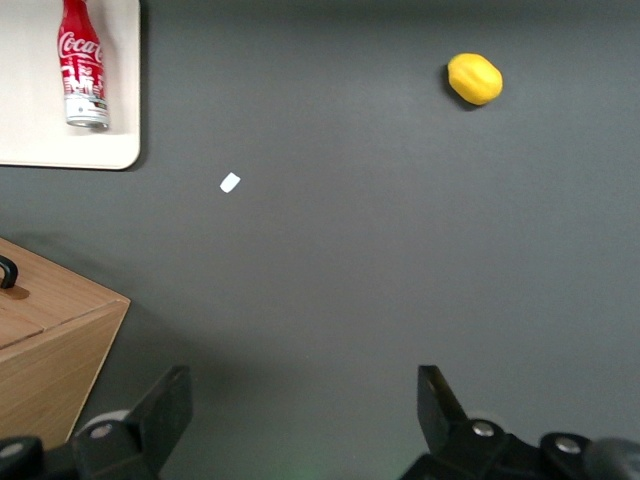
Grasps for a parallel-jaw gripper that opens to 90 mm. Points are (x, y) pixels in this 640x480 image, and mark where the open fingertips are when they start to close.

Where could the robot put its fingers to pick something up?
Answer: [[450, 99], [489, 57]]

